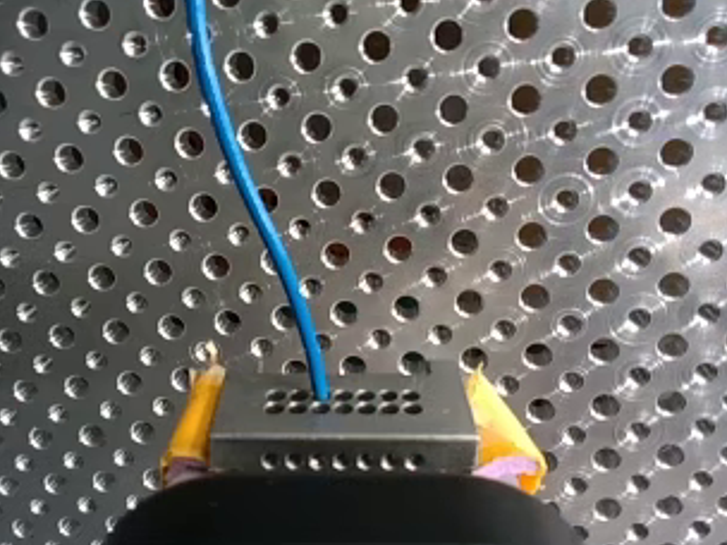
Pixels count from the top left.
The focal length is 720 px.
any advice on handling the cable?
don't yank or kink it

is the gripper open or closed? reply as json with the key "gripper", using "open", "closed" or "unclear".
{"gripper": "unclear"}

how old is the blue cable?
i can't tell its age from a photo.

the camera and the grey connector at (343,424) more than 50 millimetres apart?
Yep.

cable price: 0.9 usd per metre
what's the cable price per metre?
it's 0.9 usd per metre.

